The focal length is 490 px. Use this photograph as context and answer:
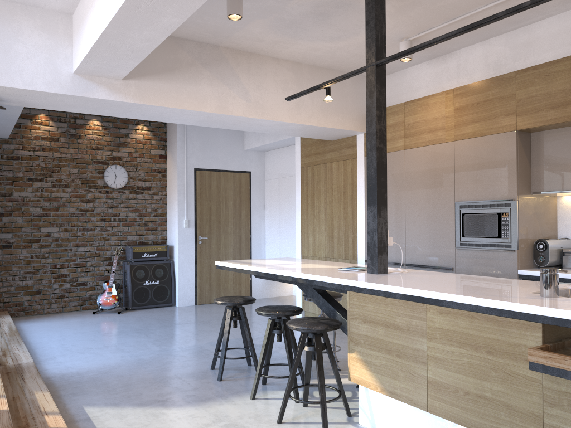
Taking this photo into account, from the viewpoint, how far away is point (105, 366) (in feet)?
14.3

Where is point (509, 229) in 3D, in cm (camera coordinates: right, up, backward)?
(183, -7, -404)

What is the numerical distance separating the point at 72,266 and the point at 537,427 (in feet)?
21.5

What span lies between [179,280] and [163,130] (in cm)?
239

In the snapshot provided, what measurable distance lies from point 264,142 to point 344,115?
8.29 feet

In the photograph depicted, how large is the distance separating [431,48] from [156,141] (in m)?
4.71

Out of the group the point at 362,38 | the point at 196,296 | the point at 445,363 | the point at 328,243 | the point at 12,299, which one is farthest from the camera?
the point at 196,296

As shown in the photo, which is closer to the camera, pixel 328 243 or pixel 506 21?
pixel 506 21

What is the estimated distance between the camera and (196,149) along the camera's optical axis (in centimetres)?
769

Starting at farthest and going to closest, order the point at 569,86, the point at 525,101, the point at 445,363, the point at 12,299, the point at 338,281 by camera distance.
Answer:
the point at 12,299, the point at 525,101, the point at 569,86, the point at 338,281, the point at 445,363

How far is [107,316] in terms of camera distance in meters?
6.79

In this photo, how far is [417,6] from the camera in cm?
370

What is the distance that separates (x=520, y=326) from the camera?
6.87 ft

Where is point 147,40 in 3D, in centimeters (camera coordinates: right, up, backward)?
(-87, 115, -313)

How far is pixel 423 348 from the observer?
2.54 metres

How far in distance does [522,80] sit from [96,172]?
580 cm

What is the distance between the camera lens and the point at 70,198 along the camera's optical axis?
7126 mm

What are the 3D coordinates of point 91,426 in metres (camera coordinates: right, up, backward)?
(-1.21, -1.27, -3.08)

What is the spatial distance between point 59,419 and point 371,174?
2.47 meters

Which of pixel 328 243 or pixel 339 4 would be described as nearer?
pixel 339 4

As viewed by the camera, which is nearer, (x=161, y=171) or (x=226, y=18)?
(x=226, y=18)

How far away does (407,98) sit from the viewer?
16.9 feet

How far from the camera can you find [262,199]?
27.3ft
